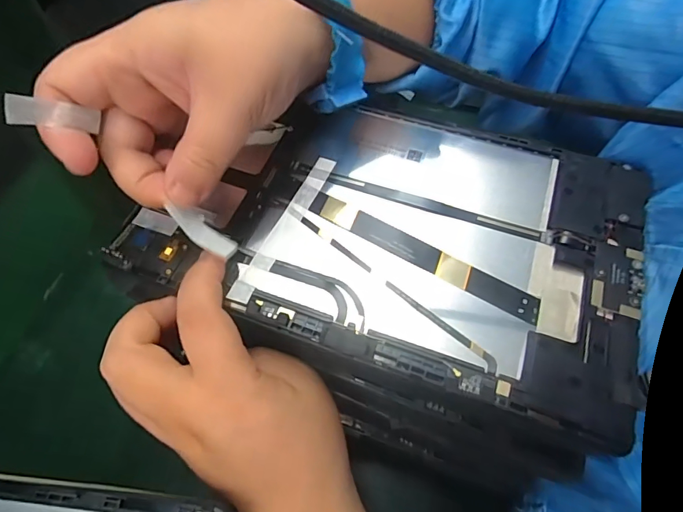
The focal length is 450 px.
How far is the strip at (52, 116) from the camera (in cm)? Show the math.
Edge pixels: (3, 109), (101, 119)
Actual span ≈ 3.7 cm
Span in the image = √((101 - 3)² + (119 - 109)²) = 99 px
Depth = focal length × actual span / span in the image = 450 × 3.7 / 99 = 16.8 cm
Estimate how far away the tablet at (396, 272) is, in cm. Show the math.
Edge pixels: (102, 254), (642, 382)
Actual span ≈ 27.3 cm
Span in the image = √((642 - 102)² + (382 - 254)²) = 555 px
Depth = focal length × actual span / span in the image = 450 × 27.3 / 555 = 22.1 cm
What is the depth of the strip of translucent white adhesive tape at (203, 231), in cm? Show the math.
Edge pixels: (168, 203), (229, 259)
Actual span ≈ 3.6 cm
Span in the image = √((229 - 168)² + (259 - 203)²) = 83 px
Depth = focal length × actual span / span in the image = 450 × 3.6 / 83 = 19.5 cm
